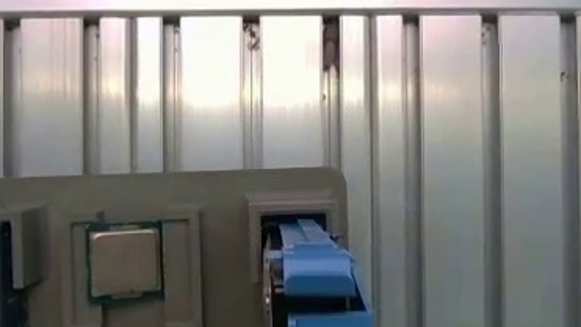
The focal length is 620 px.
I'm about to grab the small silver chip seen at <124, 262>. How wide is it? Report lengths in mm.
31 millimeters

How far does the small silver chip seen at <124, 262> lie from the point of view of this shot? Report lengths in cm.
28.9 centimeters

